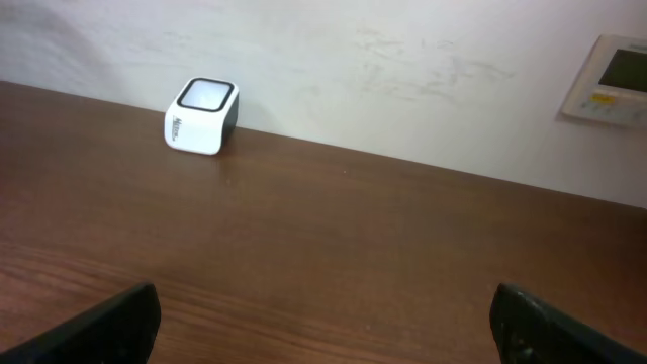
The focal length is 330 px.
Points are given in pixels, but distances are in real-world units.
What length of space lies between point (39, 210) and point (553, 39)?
28.88 inches

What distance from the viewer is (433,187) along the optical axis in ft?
1.809

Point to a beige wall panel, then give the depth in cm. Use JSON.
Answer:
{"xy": [612, 82], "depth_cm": 53.2}

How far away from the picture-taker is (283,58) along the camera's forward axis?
0.565 metres

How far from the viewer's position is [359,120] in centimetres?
60.2

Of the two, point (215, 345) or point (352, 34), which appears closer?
point (215, 345)

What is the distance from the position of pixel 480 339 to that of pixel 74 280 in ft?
1.203

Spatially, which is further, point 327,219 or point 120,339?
point 327,219

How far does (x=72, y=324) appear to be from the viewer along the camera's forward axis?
68mm

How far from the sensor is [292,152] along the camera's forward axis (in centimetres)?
57.9

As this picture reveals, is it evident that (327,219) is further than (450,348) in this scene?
Yes

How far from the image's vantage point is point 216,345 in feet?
0.832

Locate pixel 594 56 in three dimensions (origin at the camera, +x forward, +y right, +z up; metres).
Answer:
(0.516, 0.436, 0.198)

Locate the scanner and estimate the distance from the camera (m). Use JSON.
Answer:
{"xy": [202, 115], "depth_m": 0.497}

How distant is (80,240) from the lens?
0.325m

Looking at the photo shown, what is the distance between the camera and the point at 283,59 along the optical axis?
22.30 inches

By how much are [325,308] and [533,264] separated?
28.9 centimetres

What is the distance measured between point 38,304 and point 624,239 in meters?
0.744

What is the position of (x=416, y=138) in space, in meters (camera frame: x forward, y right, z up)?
(0.606, 0.176, 0.079)
